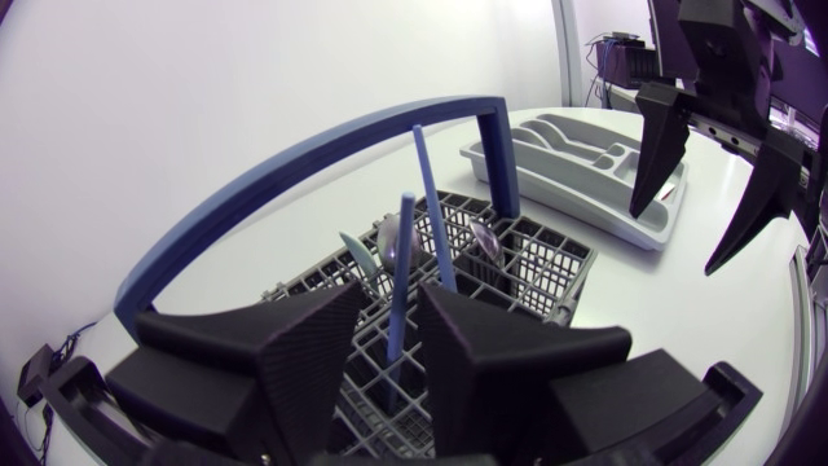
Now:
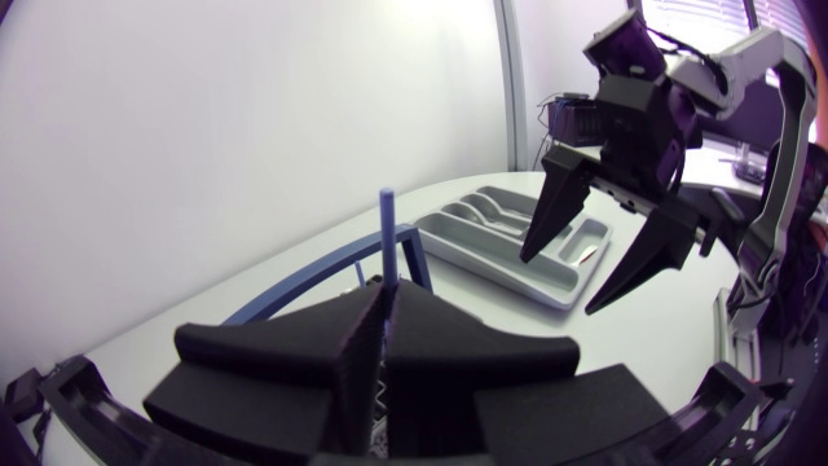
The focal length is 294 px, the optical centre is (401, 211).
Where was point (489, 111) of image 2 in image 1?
[538, 46]
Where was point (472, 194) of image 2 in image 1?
[533, 121]
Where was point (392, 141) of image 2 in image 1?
[437, 69]
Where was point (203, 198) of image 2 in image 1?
[222, 135]
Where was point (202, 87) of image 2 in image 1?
[217, 15]
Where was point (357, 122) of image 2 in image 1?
[398, 46]
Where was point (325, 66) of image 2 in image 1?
out of view
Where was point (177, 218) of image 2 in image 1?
[193, 160]
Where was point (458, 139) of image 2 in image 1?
[508, 72]
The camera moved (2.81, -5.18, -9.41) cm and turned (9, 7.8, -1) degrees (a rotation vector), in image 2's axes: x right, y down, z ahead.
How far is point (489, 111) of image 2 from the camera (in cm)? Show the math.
Match in image 1: (538, 46)
Lens distortion: too large to triangulate
Depth ≈ 120.7 cm
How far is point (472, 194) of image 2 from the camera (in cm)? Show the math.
Match in image 1: (533, 121)
Lens distortion: too large to triangulate
Depth ≈ 69.8 cm
